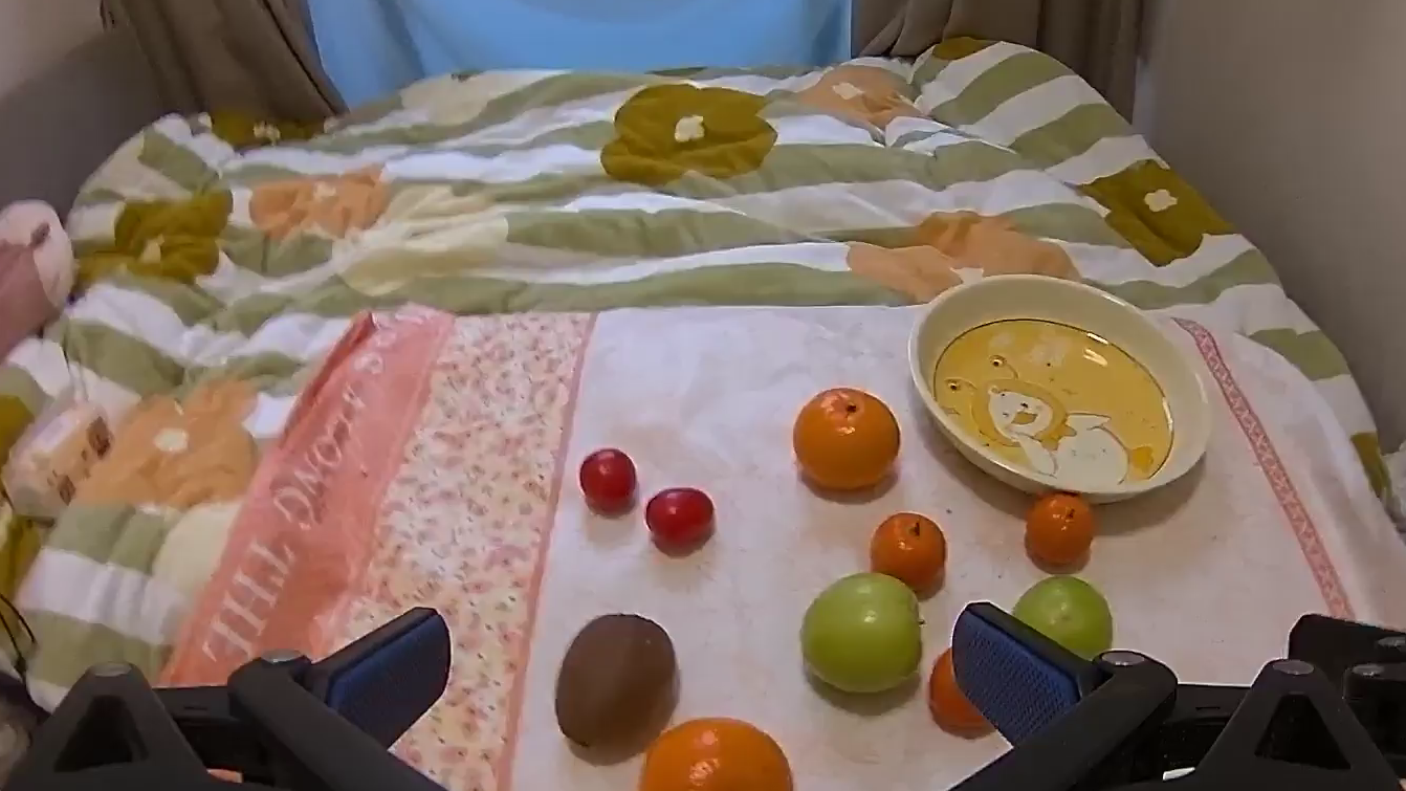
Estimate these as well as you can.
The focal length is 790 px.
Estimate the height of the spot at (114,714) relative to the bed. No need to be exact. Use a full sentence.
Relative to the bed, the height of the spot at (114,714) is 26 centimetres.

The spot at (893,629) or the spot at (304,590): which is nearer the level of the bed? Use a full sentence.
The one that's lower is the spot at (304,590).

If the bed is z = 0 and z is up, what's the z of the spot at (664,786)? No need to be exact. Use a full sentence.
Measured up from the bed, the spot at (664,786) is at 5 centimetres.

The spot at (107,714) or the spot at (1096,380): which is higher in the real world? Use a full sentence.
The one that's higher is the spot at (107,714).

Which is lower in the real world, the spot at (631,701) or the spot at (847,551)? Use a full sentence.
The one that's lower is the spot at (847,551).

